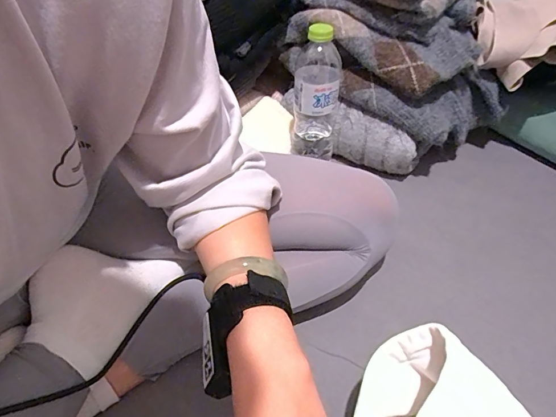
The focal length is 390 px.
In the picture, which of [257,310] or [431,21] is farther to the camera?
[431,21]

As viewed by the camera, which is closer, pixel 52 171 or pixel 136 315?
pixel 52 171

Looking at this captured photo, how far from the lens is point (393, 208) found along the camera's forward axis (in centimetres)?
44.8

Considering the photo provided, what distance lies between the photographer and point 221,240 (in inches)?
12.76

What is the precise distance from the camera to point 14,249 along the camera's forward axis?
0.844 ft

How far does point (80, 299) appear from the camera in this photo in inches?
13.79

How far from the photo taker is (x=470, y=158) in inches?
27.99

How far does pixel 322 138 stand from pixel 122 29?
45.5cm

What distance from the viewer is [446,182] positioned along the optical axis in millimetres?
649

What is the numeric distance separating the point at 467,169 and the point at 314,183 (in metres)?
0.385

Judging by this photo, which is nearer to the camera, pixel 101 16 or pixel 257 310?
pixel 101 16

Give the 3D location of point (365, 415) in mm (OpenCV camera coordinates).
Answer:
(68, 161, 305)

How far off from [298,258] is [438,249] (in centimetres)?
23.1

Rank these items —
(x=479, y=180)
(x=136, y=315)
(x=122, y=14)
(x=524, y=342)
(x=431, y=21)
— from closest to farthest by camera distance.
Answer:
(x=122, y=14)
(x=136, y=315)
(x=524, y=342)
(x=431, y=21)
(x=479, y=180)

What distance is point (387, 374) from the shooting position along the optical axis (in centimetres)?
32.0

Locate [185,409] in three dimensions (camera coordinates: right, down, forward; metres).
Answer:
(-0.092, 0.202, 0.384)

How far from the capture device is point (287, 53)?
66.0 centimetres

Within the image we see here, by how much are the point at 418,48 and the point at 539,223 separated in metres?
0.315

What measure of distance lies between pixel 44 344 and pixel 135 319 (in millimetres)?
80

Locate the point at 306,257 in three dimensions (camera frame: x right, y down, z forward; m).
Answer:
(0.030, 0.052, 0.413)

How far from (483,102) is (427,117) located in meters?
0.145

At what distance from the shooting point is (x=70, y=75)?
0.227m

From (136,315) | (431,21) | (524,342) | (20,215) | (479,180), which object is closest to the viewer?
(20,215)
